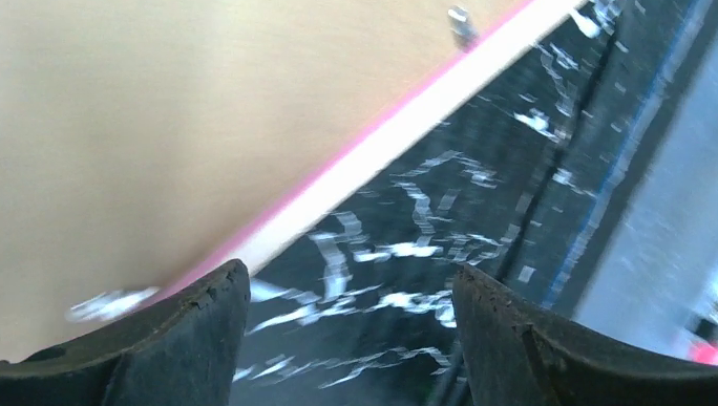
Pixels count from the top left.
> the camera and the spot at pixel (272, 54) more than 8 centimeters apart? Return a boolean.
True
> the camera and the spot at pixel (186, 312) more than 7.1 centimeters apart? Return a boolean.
True
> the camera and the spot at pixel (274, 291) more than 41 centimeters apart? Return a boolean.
False
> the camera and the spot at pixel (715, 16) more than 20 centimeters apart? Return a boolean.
True
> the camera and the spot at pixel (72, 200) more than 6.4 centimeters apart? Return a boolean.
True
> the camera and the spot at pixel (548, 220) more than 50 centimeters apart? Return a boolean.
False
